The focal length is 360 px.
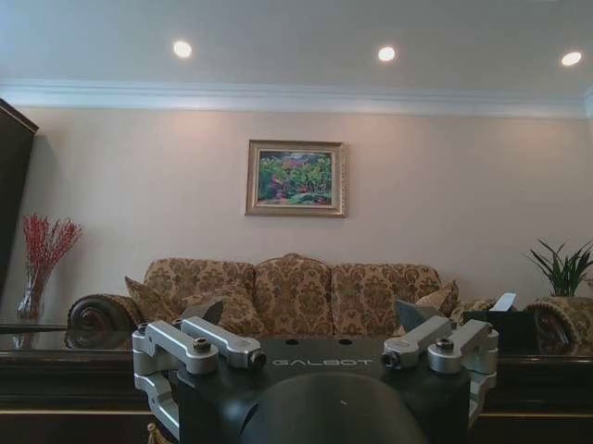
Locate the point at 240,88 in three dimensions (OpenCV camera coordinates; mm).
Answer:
(-438, -1178, 3115)

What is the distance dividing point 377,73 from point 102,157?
2.36 meters

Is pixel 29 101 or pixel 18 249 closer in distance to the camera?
pixel 18 249

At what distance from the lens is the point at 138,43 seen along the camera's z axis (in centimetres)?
265.7

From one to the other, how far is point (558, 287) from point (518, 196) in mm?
796

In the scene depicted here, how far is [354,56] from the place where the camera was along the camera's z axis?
2.76 meters

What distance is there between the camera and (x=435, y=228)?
287.4 cm

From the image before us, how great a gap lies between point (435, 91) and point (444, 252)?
1.42 metres

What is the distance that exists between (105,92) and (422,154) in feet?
9.08

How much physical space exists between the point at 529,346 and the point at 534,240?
8.096 feet

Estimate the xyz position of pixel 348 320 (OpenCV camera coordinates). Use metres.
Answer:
(0.371, 0.620, 2.337)

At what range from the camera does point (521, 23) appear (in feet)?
7.93

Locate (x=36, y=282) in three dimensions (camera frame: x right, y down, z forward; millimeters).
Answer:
(-1788, 408, 2523)

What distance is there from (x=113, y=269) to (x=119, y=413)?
2348mm

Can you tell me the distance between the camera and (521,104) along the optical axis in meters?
3.17

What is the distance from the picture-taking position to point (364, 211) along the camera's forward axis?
114.22 inches

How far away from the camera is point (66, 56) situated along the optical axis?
280.3 cm

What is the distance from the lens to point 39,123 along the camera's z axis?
3.03 m

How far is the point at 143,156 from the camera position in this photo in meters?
2.98
